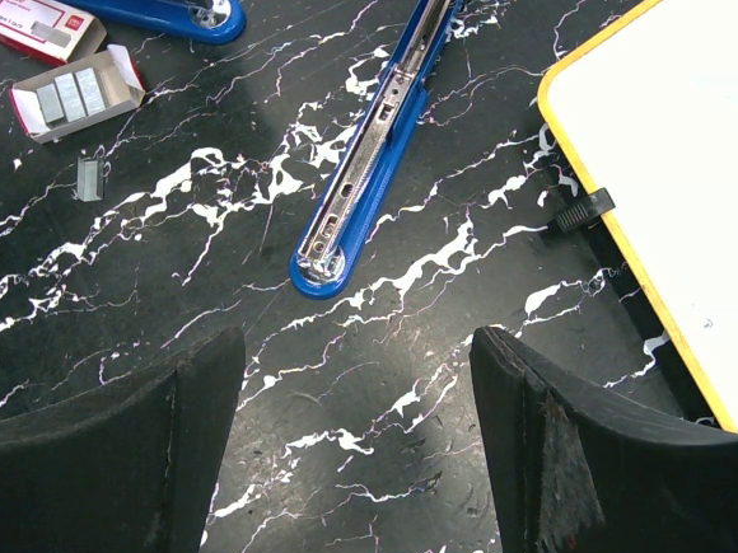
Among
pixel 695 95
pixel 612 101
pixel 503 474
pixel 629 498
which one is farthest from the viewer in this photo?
pixel 612 101

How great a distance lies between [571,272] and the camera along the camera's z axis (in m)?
0.300

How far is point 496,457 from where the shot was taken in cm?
12.2

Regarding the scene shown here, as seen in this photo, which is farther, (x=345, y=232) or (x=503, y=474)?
(x=345, y=232)

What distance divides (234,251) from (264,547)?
169mm

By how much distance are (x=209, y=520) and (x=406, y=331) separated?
151 mm

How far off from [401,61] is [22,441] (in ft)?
0.977

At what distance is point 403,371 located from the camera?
0.951ft

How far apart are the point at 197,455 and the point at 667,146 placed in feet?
0.887

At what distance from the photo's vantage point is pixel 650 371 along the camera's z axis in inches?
11.21

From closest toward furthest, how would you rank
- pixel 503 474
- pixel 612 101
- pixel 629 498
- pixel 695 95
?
1. pixel 629 498
2. pixel 503 474
3. pixel 695 95
4. pixel 612 101

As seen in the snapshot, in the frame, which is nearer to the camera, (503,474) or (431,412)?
(503,474)

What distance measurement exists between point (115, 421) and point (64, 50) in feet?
1.122

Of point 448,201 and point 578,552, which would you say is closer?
point 578,552

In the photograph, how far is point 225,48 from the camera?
0.344 metres

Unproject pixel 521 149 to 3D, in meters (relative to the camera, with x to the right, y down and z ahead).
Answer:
(0.098, -0.082, 0.320)

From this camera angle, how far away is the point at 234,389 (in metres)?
0.144

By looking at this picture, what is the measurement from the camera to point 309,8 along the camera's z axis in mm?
349

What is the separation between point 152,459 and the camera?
0.294 ft

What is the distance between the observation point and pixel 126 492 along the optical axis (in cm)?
8.0

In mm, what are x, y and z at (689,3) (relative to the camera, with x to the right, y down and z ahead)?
(167, -143, 254)

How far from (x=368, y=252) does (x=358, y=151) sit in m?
0.060

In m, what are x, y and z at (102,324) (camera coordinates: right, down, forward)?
(-0.159, 0.029, 0.302)
